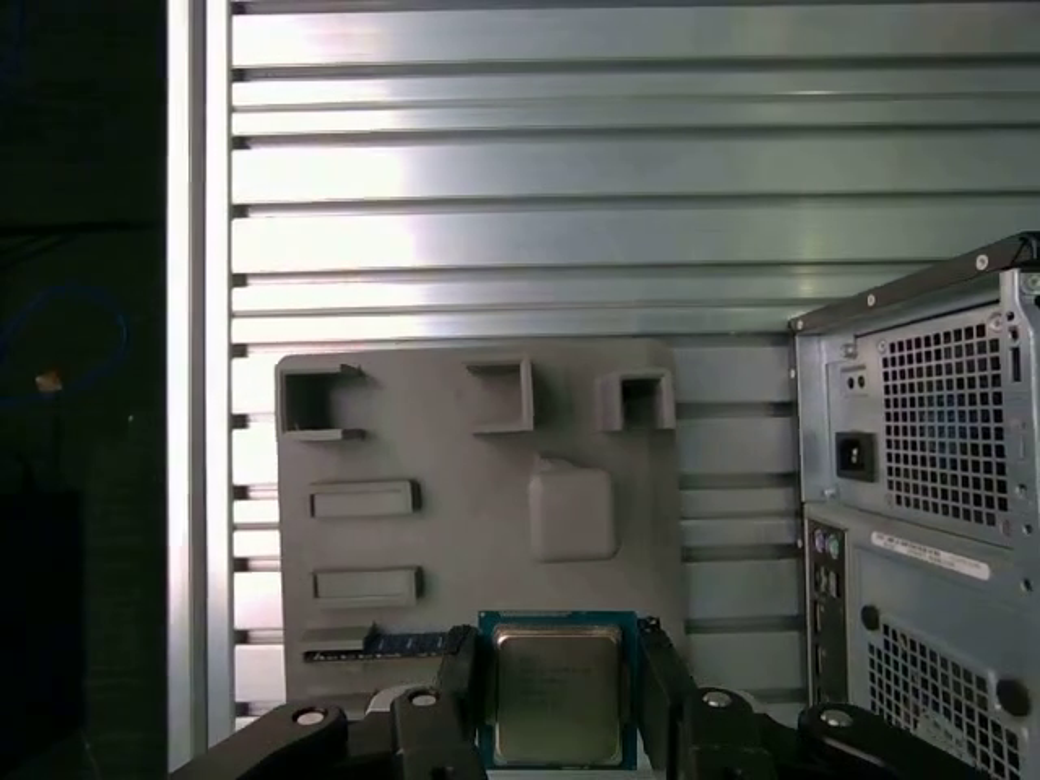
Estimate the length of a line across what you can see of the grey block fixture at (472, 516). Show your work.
Physical size ≈ 21.6 cm
Edges: (280, 528), (676, 504)
Size in pixels = √((676 − 280)² + (528 − 504)²) = 397 px
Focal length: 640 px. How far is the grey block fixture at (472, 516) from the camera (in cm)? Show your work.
Depth = focal length × physical size ÷ size in pixels = 640 × 21.6 ÷ 397 = 34.8 cm
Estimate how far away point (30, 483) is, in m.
1.194
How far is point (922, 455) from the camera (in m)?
0.265
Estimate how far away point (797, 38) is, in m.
0.370
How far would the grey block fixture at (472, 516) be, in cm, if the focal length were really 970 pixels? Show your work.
Depth = focal length × physical size ÷ size in pixels = 970 × 21.6 ÷ 397 = 52.8 cm
